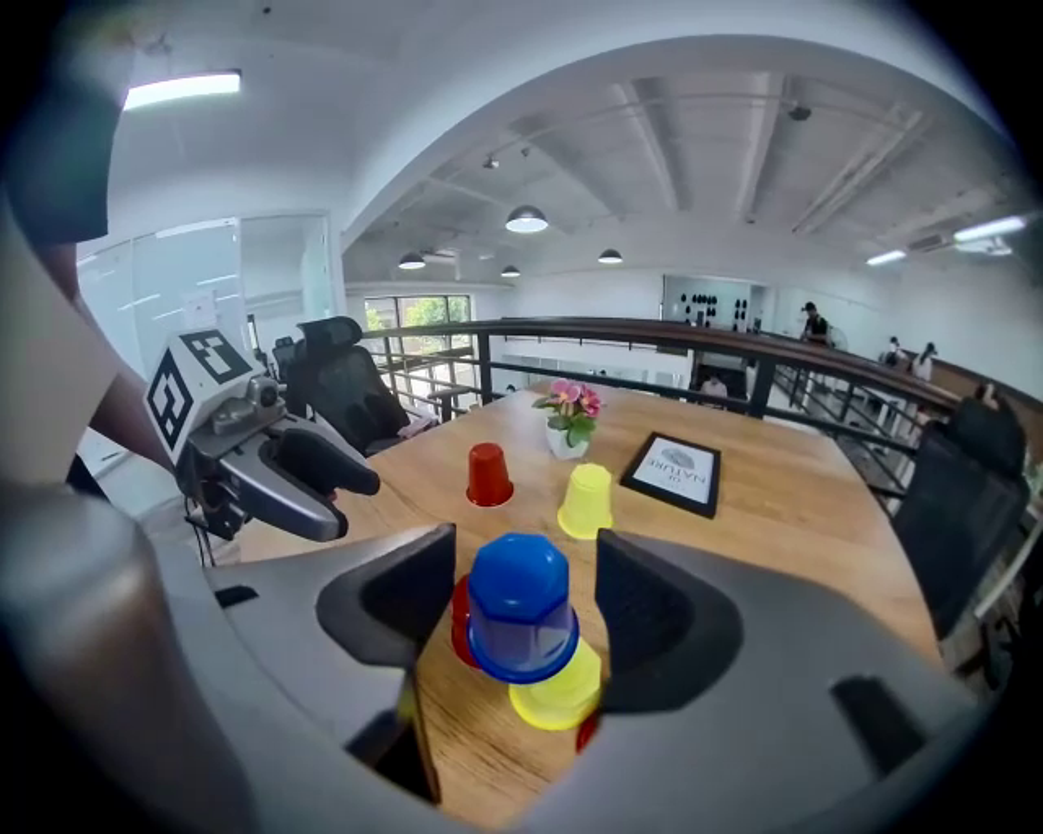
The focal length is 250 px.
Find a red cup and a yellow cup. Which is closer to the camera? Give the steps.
Red cup: at (491, 487), depth ≈ 33.7 cm
Yellow cup: at (584, 510), depth ≈ 28.1 cm
Depths: 28.1 < 33.7
Closer to the camera: yellow cup
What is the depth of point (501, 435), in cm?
54.4
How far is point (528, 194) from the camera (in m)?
3.610
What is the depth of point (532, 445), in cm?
50.1
